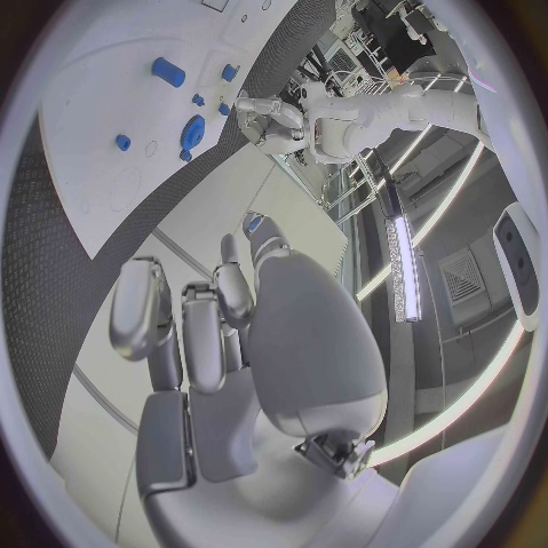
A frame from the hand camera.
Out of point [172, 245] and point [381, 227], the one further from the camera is point [381, 227].
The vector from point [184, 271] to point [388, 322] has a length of 2314 mm.
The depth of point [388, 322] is 1707 mm.
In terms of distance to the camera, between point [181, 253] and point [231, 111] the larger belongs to point [181, 253].
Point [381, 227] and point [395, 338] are 1394 mm apart.
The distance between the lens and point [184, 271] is 871 mm.
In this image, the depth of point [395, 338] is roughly 1549 mm.
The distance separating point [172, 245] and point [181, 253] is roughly 74 mm.
